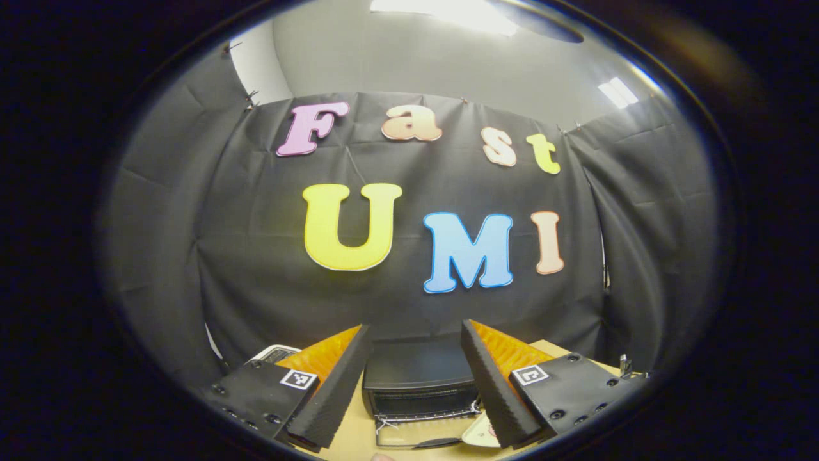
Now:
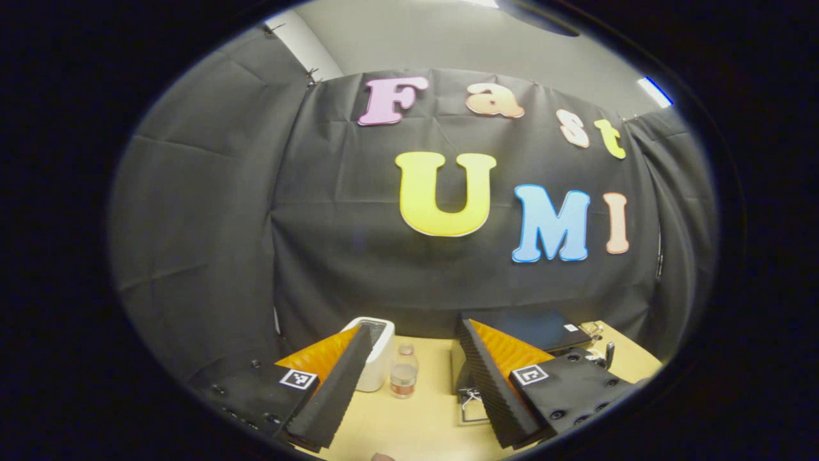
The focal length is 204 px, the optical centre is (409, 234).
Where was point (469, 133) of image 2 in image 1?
[379, 161]
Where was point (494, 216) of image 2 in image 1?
[402, 247]
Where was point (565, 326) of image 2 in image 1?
hidden
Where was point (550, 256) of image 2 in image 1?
[468, 284]
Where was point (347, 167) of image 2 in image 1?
[260, 199]
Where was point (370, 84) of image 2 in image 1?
[295, 111]
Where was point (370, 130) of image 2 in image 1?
[285, 161]
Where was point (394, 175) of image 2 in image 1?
[301, 209]
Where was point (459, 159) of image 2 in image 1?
[364, 190]
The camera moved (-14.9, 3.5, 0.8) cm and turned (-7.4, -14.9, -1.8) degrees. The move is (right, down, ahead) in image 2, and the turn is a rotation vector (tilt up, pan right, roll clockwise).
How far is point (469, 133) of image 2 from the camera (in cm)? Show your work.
Same point in image 1: (379, 161)
Lens distortion: too large to triangulate
Depth by eye ≈ 66.6 cm
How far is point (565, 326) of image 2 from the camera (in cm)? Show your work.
Same point in image 1: hidden, so can't triangulate
Depth by eye ≈ 39.5 cm
